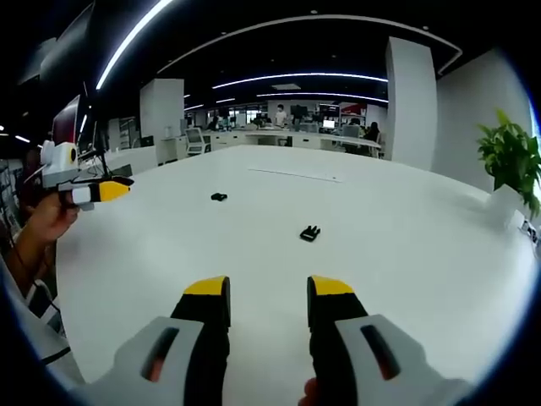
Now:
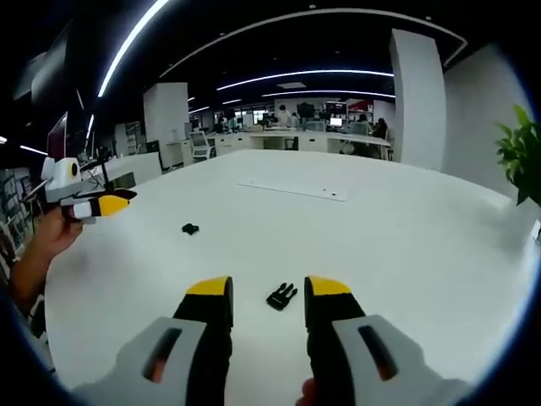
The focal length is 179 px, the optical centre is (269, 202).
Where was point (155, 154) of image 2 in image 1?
[152, 148]
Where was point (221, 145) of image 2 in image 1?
[217, 142]
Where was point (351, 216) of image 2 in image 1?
[350, 192]
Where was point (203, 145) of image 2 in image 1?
[198, 141]
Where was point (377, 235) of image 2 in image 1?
[372, 204]
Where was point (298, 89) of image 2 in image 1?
[292, 90]
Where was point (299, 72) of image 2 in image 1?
[294, 74]
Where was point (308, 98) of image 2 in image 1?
[301, 100]
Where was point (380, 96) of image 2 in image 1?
[373, 101]
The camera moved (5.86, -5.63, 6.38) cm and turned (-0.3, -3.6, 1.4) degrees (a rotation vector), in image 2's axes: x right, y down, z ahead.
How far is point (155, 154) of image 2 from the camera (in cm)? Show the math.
Same point in image 1: (152, 148)
Lens distortion: too large to triangulate
Depth ~ 184.7 cm
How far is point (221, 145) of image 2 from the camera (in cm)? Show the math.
Same point in image 1: (217, 142)
Lens distortion: small
Corrected for the turn = (217, 142) rotated by (0.3, 3.6, -1.4) degrees = (227, 143)
Shift in x = 227 - 221 = 6 px, too small to triangulate
Depth ~ 299.9 cm
